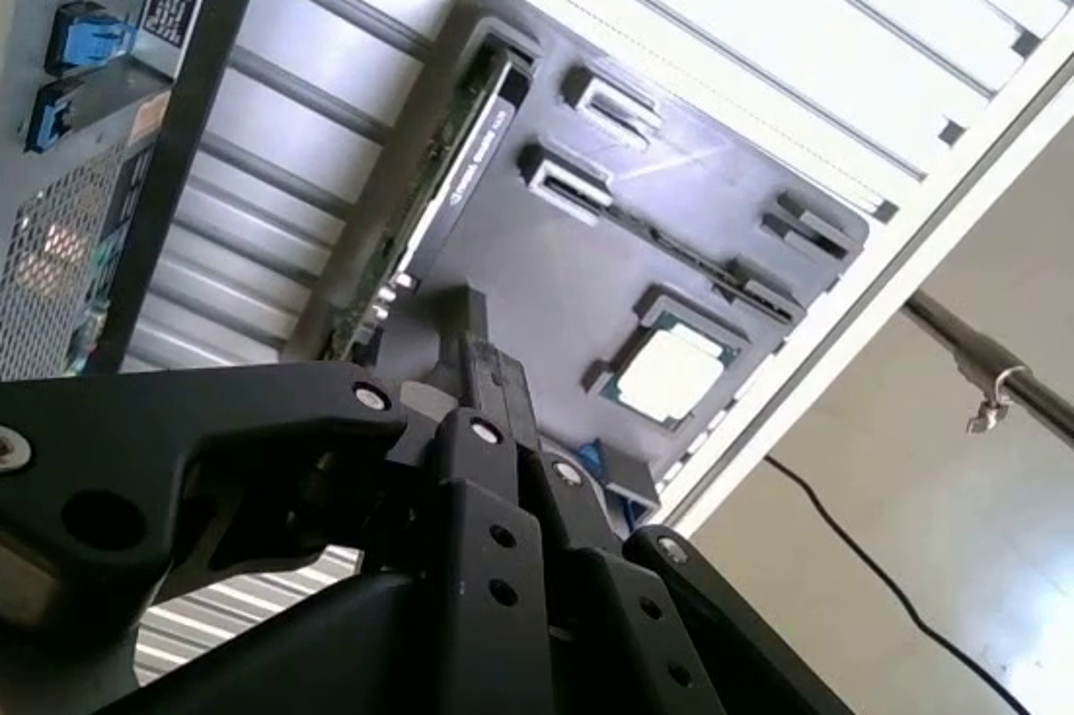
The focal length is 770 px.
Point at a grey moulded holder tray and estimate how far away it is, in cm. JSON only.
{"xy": [542, 182], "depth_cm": 32.1}
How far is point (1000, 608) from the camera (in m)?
1.733
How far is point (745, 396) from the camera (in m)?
0.409
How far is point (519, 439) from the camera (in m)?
0.133
